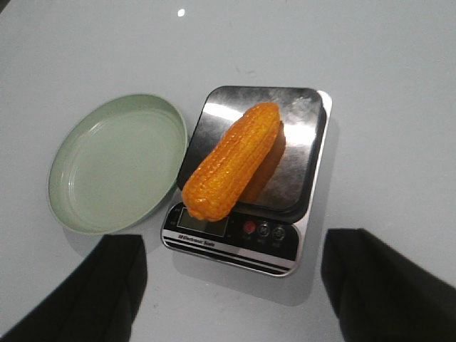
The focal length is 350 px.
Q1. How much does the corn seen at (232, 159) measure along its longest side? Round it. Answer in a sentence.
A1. Measured end to end, the corn seen at (232, 159) is approximately 13 centimeters.

